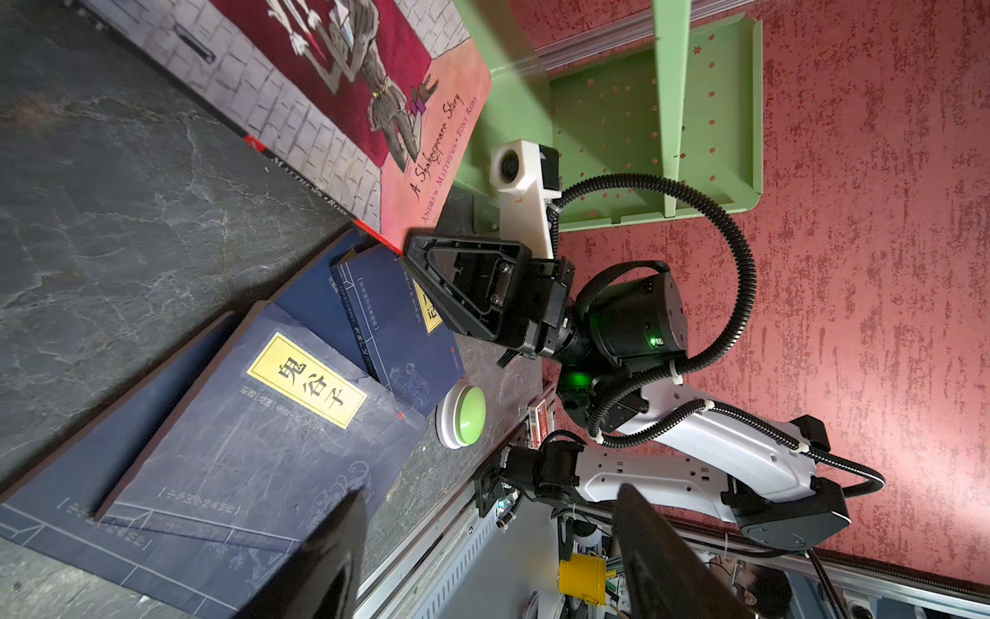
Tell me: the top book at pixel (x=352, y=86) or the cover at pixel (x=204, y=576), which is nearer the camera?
the top book
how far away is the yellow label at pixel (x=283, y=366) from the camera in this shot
approx. 0.242 meters
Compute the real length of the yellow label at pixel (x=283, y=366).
approx. 0.087 meters
